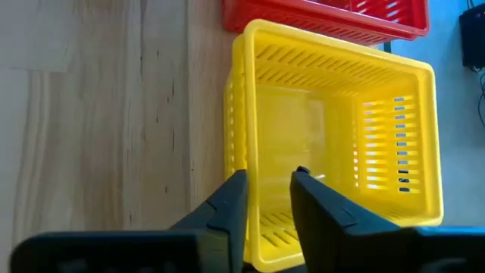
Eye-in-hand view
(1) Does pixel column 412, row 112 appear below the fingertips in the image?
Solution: No.
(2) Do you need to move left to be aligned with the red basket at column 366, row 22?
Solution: no
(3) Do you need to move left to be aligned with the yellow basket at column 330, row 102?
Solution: no
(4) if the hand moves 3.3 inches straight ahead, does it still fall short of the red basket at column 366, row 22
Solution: yes
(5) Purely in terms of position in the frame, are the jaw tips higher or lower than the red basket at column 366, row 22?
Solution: In the frame, the jaw tips appear lower than the red basket at column 366, row 22.
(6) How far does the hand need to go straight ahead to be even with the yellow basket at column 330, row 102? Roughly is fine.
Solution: About 6 inches, forward only.
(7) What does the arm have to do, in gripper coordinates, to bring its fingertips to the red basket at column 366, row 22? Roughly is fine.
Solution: You'd move 4 inches right, 3 inches up and 5 inches forward.
